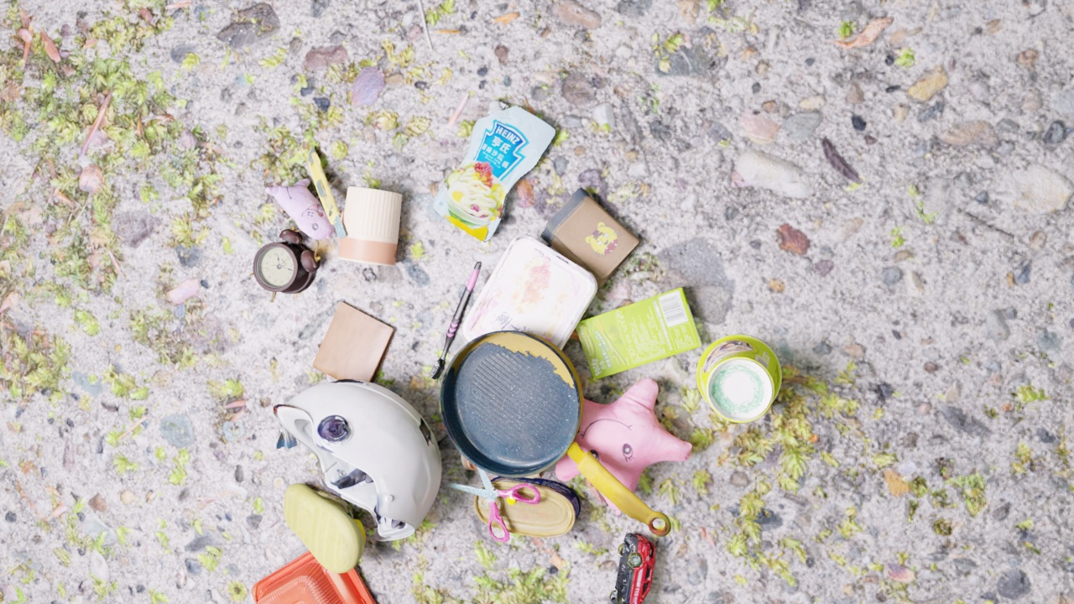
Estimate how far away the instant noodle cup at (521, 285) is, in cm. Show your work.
Edges: (530, 236), (465, 342)
True size parallel to the image plane ≈ 17.4 cm
Apparent size = √((530 − 465)² + (342 − 236)²) = 124 px
Focal length ≈ 770 px
Depth = focal length × true size ÷ apparent size = 770 × 17.4 ÷ 124 = 108.0 cm
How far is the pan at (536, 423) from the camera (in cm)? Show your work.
Edges: (530, 333), (655, 535)
True size parallel to the image plane ≈ 30.9 cm
Apparent size = √((655 − 530)² + (535 − 333)²) = 238 px
Depth = focal length × true size ÷ apparent size = 770 × 30.9 ÷ 238 = 100.0 cm
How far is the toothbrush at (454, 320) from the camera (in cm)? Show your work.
Edges: (479, 261), (434, 379)
True size parallel to the image plane ≈ 18.6 cm
Apparent size = √((479 − 434)² + (379 − 261)²) = 126 px
Depth = focal length × true size ÷ apparent size = 770 × 18.6 ÷ 126 = 113.7 cm
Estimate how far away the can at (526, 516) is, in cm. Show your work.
Edges: (475, 511), (580, 503)
True size parallel to the image plane ≈ 15.0 cm
Apparent size = √((580 − 475)² + (511 − 503)²) = 105 px
Depth = focal length × true size ÷ apparent size = 770 × 15.0 ÷ 105 = 110.0 cm
